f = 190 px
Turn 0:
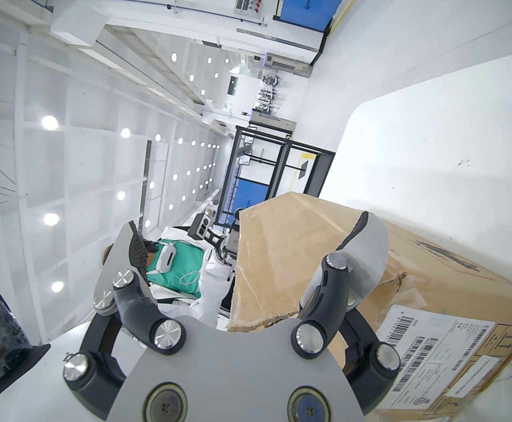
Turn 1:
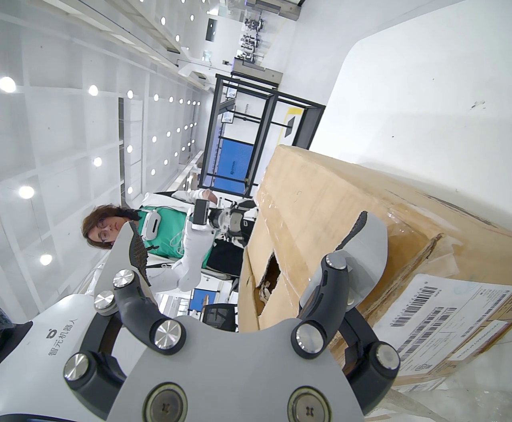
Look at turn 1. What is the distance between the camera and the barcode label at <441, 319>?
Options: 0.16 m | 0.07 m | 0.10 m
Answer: 0.10 m
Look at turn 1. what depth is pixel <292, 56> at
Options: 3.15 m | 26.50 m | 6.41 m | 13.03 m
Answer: 3.15 m
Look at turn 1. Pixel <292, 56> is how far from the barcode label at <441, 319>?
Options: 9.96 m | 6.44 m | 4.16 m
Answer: 4.16 m
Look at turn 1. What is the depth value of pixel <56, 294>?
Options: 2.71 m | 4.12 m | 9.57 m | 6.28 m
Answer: 4.12 m
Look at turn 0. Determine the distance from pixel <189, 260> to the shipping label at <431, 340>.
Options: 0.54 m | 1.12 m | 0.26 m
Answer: 1.12 m
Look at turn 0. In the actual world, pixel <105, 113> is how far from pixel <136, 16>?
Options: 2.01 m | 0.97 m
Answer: 2.01 m
